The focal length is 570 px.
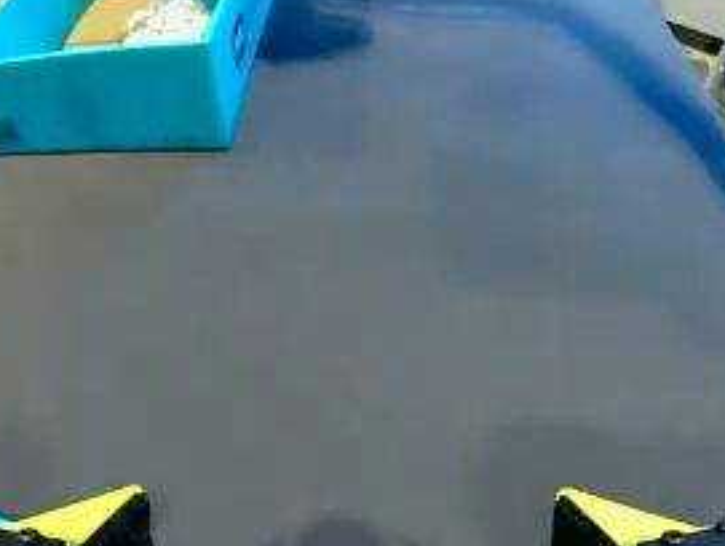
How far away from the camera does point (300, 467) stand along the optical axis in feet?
1.331

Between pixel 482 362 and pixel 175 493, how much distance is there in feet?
0.877

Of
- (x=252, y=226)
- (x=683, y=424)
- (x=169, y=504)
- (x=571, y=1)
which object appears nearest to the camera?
(x=169, y=504)

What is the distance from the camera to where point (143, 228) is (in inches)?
20.44

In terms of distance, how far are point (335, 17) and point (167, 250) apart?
424 mm

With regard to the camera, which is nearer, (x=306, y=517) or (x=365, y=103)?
(x=306, y=517)

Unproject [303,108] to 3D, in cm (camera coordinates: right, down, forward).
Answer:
(-6.6, -18.6, 61.8)

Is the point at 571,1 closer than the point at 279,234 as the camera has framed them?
No

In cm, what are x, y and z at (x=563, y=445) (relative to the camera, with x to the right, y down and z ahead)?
(16.2, 13.8, 42.0)

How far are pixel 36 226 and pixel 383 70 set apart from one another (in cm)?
44.0

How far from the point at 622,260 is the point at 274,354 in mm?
346

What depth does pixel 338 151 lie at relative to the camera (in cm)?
58.3

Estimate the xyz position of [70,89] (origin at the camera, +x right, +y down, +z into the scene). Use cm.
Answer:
(-29.3, -18.6, 49.5)

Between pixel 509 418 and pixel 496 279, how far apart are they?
131 mm

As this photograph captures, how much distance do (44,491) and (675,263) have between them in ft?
2.051

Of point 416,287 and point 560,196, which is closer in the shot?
point 416,287

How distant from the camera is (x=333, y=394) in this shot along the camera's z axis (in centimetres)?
43.8

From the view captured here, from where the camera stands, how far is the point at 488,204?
55.1cm

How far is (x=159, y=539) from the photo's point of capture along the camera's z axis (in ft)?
1.203

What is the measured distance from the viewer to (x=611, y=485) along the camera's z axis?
40.1cm

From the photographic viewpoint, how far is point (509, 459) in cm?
41.3

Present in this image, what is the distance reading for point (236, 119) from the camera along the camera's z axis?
59.4cm

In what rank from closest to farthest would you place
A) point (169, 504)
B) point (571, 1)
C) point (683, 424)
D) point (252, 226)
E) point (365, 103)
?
1. point (169, 504)
2. point (683, 424)
3. point (252, 226)
4. point (365, 103)
5. point (571, 1)
